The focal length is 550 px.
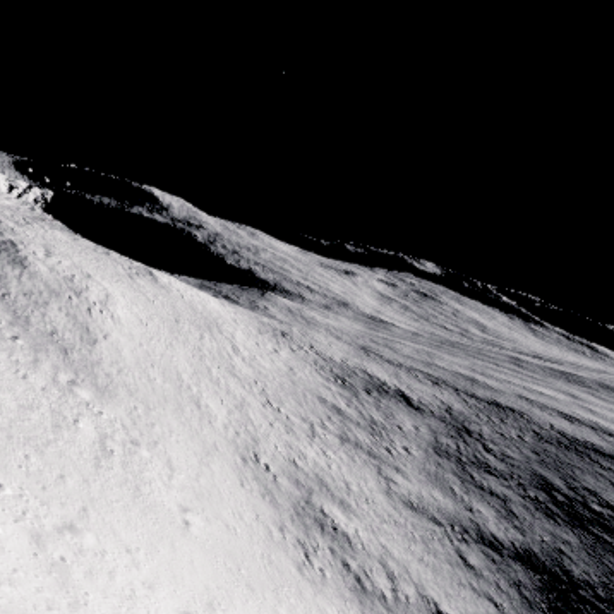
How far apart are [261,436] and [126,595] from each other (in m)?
25.2

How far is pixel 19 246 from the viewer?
41.8 m

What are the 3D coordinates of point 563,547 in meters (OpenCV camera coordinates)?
(22.14, 21.12, 45.77)

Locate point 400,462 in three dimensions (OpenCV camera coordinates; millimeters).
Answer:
(8784, 15011, 50555)

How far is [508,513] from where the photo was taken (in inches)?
1915

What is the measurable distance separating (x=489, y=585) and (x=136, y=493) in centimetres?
2735

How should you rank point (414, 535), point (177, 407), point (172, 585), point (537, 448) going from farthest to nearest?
point (537, 448) → point (414, 535) → point (177, 407) → point (172, 585)

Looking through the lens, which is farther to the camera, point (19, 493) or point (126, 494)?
point (126, 494)

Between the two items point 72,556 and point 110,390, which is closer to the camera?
point 72,556

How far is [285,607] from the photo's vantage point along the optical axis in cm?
2322

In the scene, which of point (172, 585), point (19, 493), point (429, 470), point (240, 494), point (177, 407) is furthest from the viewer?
point (429, 470)

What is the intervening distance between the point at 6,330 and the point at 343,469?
2666 centimetres

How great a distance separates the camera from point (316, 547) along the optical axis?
102 ft

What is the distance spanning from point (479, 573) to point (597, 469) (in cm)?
3733

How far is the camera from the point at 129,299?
4671cm

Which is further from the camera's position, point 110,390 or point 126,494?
point 110,390

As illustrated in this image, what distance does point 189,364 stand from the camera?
43.4m

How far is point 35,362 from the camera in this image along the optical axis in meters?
28.4

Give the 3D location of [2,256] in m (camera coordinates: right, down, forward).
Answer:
(-21.09, -3.16, 37.98)

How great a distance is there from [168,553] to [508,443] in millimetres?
56208

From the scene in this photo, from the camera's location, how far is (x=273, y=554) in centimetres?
2767

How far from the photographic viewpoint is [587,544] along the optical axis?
47505 millimetres

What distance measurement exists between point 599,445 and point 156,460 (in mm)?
71301
